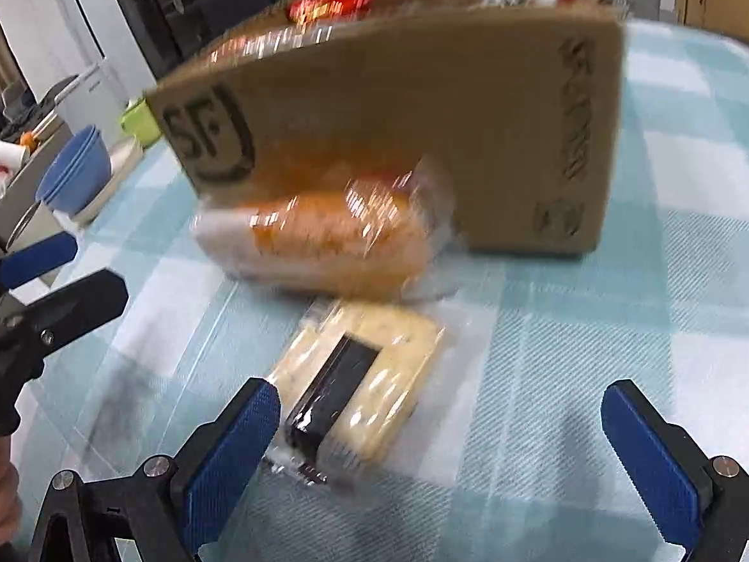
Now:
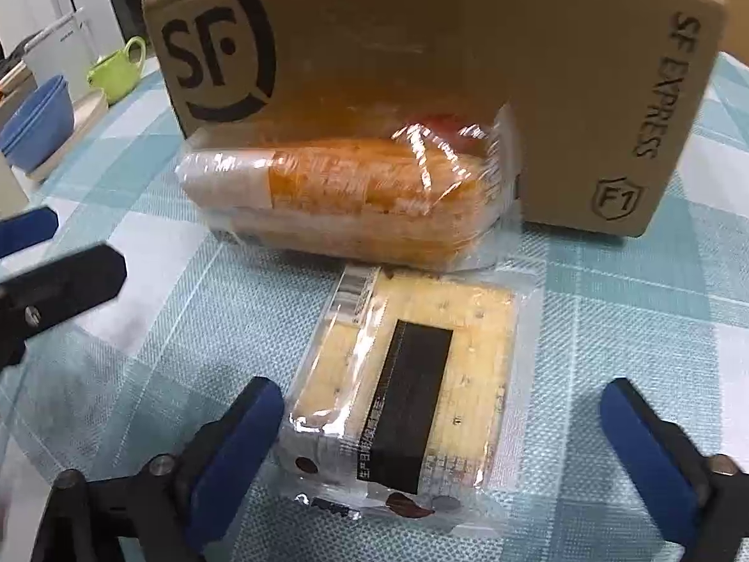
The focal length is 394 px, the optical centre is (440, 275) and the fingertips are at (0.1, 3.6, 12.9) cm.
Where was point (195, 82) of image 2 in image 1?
[196, 155]
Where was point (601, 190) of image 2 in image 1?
[540, 212]
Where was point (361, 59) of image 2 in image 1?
[314, 130]
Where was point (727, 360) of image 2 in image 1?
[685, 366]
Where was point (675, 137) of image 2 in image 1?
[598, 154]
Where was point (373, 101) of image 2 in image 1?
[329, 162]
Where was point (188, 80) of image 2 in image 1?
[191, 153]
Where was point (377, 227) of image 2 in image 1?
[333, 266]
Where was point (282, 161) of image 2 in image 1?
[262, 217]
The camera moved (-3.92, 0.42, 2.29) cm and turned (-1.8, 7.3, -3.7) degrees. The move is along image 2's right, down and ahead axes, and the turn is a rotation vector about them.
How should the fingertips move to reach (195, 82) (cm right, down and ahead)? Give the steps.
In image 1: (196, 155)
Lens distortion: large, but it has little effect on this depth
Corrected for the turn = (196, 155) rotated by (1.8, -7.3, 3.7) degrees = (127, 110)
Shift in x = 127 − 195 = -68 px
Pixels from centre = 127 − 440 = -313 px
Depth = (focal length × move right − pixels from centre × move ahead) / shift = (394 × (-3.92) − (-313) × 2.29) / (-68) = (-1544.48 − (-716.77)) / (-68) = -827.71 / (-68) = 12.2 cm
Right of the camera ≈ -9.9 cm
Down from the camera ≈ -7.8 cm
From the fingertips = (right, down, depth) − fingertips = (-9.9, -7.8, 12.2) − (0.1, 3.6, 12.9) = (-10.0, -11.4, -0.7) cm
If I closed now, would that point be between the fingertips? no
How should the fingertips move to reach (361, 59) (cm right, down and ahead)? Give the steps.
In image 1: (314, 130)
Lens distortion: large, but it has little effect on this depth
Corrected for the turn = (314, 130) rotated by (1.8, -7.3, 3.7) degrees = (265, 98)
Shift in x = 265 − 361 = -96 px
Pixels from centre = 265 − 440 = -175 px
Depth = (focal length × move right − pixels from centre × move ahead) / shift = (394 × (-3.92) − (-175) × 2.29) / (-96) = (-1544.48 − (-400.75)) / (-96) = -1143.73 / (-96) = 11.9 cm
Right of the camera ≈ -2.7 cm
Down from the camera ≈ -7.4 cm
From the fingertips = (right, down, depth) − fingertips = (-2.7, -7.4, 11.9) − (0.1, 3.6, 12.9) = (-2.8, -11.0, -1.0) cm
If I closed now, would that point be between the fingertips? no
